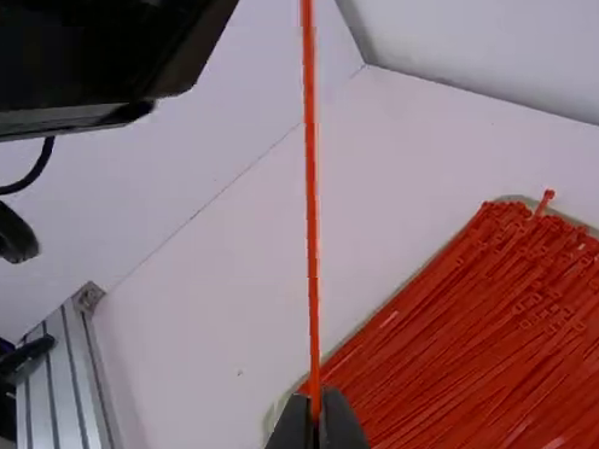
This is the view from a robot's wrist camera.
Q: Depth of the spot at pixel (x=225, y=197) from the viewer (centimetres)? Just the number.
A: 81
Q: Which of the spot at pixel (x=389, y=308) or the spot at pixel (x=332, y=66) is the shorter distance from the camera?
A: spot at pixel (x=389, y=308)
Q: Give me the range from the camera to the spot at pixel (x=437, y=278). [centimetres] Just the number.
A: 48
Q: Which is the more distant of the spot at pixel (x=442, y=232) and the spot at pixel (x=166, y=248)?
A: spot at pixel (x=166, y=248)
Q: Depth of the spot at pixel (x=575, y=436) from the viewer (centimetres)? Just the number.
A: 34
